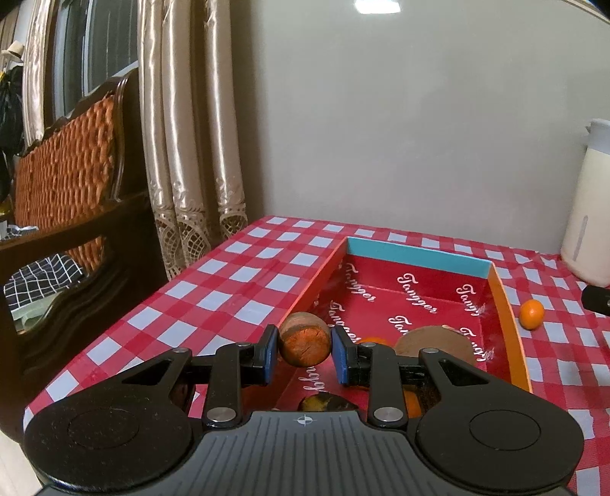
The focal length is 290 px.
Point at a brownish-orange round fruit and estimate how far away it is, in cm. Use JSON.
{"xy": [304, 339], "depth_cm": 13.4}
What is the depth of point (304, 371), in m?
0.217
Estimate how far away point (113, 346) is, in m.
0.235
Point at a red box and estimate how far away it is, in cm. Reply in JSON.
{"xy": [499, 306], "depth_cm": 20.8}
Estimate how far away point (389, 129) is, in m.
0.454
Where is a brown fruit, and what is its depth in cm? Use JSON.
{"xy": [431, 339], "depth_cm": 16.2}
